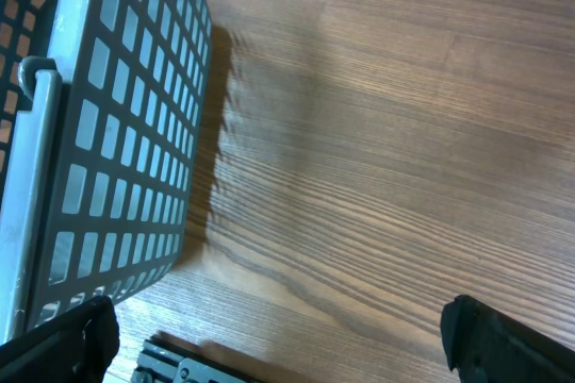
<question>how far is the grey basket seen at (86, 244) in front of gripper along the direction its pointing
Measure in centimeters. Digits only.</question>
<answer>9.8</answer>
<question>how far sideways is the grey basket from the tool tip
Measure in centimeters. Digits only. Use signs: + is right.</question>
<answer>-11.7</answer>
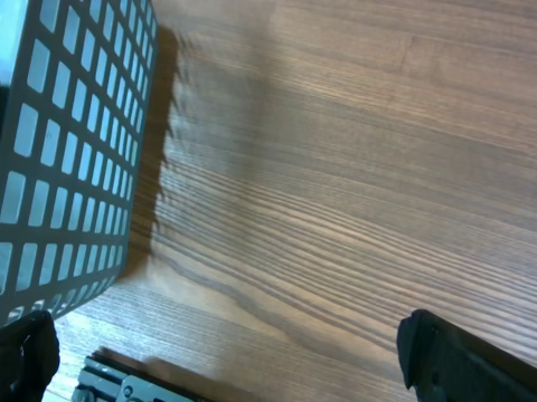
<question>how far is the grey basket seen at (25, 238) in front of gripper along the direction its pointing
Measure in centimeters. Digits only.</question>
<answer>10.0</answer>
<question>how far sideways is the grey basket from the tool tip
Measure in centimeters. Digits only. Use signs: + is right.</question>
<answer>-11.5</answer>
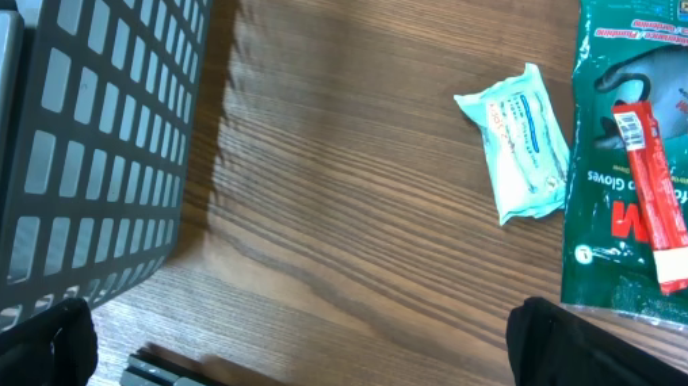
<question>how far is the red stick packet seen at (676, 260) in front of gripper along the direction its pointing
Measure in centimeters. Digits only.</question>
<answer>20.6</answer>
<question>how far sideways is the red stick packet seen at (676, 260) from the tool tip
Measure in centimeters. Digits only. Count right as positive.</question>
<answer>+29.1</answer>
